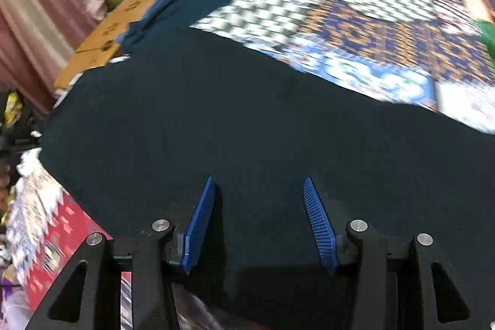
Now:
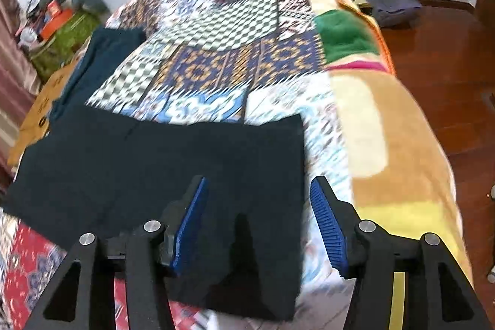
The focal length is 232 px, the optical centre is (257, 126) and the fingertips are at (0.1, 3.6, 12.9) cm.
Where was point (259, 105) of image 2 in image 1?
[457, 105]
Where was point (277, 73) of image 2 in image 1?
[457, 71]
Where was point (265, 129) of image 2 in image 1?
[492, 142]
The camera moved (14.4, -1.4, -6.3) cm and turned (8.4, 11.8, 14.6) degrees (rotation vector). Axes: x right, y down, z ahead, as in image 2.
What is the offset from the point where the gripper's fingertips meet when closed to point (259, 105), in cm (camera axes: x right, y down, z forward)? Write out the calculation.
Same point in image 1: (457, 105)
Lens distortion: too large to triangulate
Depth by eye ≈ 26.0 cm
Right of the camera = (x - centre x) · depth / focal length = (259 - 257) · 26.0 / 232 = 0.2 cm
Down from the camera = (y - centre y) · depth / focal length = (105 - 126) · 26.0 / 232 = -2.4 cm
Offset = (right, down, depth) - fingertips = (0.2, -2.4, 26.0) - (0.1, 3.6, 12.9) = (0.1, -6.0, 13.1) cm
Between the fingers? no
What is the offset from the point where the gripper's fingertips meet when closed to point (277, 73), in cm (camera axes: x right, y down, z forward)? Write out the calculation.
Same point in image 1: (457, 71)
Lens distortion: too large to triangulate
Depth by eye ≈ 29.4 cm
Right of the camera = (x - centre x) · depth / focal length = (277 - 257) · 29.4 / 232 = 2.5 cm
Down from the camera = (y - centre y) · depth / focal length = (73 - 126) · 29.4 / 232 = -6.7 cm
Offset = (right, down, depth) - fingertips = (2.5, -6.7, 29.4) - (0.1, 3.6, 12.9) = (2.4, -10.3, 16.5) cm
Between the fingers? no
